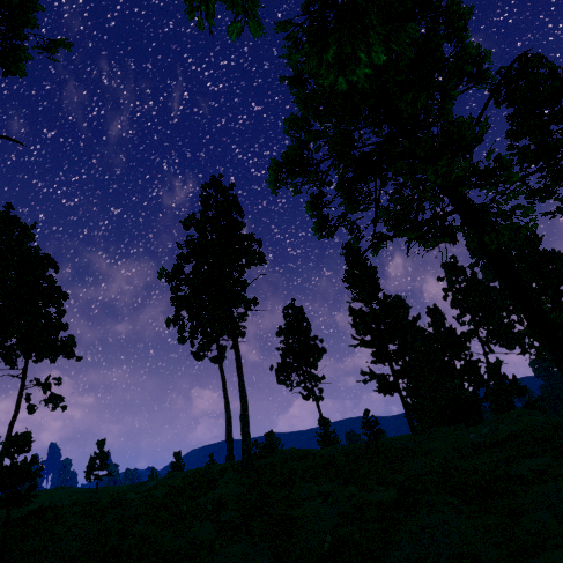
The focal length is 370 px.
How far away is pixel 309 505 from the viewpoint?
20.0 metres

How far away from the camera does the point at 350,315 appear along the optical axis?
154 feet

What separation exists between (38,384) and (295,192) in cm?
3253

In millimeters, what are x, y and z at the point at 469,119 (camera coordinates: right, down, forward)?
(3703, -3199, 7380)

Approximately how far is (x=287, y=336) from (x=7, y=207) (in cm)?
4265

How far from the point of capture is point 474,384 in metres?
56.4

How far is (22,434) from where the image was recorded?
1995 cm

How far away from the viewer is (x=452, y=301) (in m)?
61.0

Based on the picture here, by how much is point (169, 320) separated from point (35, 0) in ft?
131

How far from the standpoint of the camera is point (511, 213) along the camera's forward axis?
862 cm

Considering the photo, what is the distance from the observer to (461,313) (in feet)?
190

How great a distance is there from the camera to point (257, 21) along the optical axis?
11.4ft

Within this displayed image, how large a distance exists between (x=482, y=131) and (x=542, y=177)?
4359 cm

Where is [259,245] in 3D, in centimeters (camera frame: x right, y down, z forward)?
(-248, -399, 4064)

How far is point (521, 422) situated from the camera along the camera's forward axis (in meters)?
34.0

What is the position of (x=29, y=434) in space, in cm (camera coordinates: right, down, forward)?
(-1419, 857, 2043)
